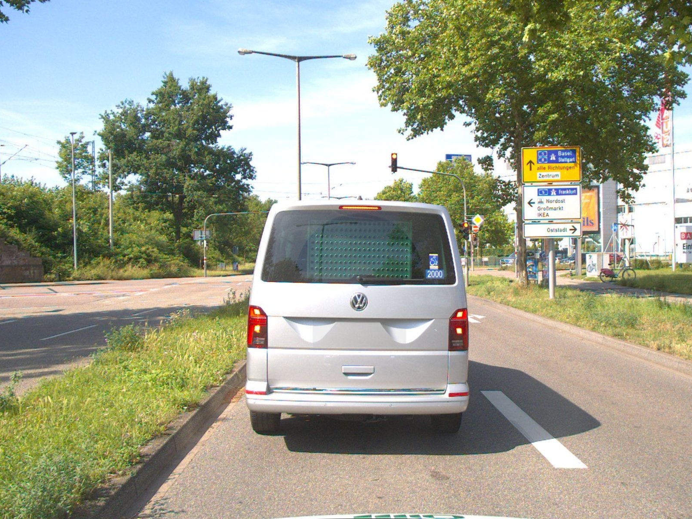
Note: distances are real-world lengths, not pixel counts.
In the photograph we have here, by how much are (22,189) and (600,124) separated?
52.8 m

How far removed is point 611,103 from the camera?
73.2 ft

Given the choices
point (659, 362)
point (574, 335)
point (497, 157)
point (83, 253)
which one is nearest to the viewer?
point (659, 362)

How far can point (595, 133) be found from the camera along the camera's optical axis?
23.3 m

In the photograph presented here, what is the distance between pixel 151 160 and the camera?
75141 mm

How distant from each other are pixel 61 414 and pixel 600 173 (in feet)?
81.1

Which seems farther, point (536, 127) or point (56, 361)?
point (536, 127)

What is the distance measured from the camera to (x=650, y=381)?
346 inches

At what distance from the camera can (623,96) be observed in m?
24.4

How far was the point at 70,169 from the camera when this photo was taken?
63.7 meters

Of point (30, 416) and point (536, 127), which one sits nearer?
point (30, 416)

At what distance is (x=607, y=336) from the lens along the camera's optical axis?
1278cm

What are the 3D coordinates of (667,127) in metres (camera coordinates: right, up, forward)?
(17.98, 7.03, 38.36)

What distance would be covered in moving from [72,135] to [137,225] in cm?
2128

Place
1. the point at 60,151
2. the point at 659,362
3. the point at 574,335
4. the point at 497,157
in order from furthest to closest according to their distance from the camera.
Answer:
the point at 60,151 > the point at 497,157 > the point at 574,335 > the point at 659,362

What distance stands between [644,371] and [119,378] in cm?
688

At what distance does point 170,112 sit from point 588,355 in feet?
237

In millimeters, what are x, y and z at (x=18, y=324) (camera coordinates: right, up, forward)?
(-8789, -1665, 19138)

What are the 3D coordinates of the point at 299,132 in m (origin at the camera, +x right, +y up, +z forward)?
(-2.11, 5.47, 31.65)

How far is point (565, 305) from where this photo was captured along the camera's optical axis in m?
17.9

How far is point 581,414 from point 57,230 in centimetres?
5233

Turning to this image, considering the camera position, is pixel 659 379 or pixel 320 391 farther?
pixel 659 379

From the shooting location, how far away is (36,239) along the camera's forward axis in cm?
5161
